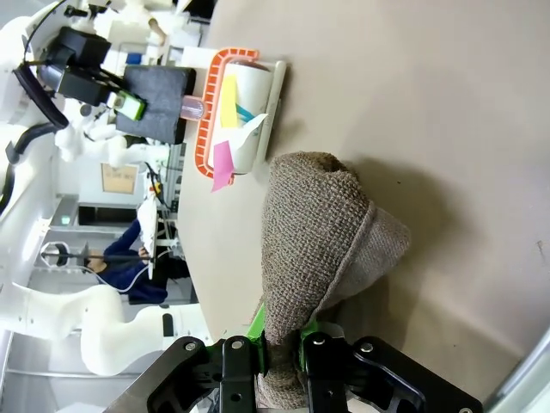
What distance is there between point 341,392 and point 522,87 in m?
0.141

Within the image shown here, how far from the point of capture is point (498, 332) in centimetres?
10.7

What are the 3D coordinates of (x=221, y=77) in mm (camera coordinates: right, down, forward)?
(-52, -130, 281)

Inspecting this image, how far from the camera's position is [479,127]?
0.122m

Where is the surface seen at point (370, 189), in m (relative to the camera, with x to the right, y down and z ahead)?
(0.060, -0.014, 0.190)

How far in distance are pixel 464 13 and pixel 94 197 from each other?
5.811m

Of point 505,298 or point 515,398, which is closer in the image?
point 515,398

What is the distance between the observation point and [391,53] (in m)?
0.172

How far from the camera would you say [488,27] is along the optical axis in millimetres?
109

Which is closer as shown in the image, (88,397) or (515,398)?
(515,398)

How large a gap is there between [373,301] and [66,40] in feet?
1.446

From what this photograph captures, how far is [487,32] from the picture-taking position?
4.33 inches

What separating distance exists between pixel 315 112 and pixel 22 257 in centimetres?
460.9

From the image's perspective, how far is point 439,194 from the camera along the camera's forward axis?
0.144m

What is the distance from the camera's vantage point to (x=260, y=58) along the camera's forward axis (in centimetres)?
35.4

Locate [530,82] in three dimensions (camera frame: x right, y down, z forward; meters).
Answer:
(0.111, -0.057, 0.094)

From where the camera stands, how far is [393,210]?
0.173 m

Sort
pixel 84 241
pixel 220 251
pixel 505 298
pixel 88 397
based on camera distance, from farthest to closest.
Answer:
pixel 84 241
pixel 88 397
pixel 220 251
pixel 505 298

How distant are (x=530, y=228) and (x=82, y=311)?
0.812 m

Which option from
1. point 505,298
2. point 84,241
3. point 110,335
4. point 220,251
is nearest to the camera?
point 505,298

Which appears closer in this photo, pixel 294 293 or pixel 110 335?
pixel 294 293

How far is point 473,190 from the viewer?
0.126 meters

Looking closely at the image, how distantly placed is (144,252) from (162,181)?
58.3 centimetres
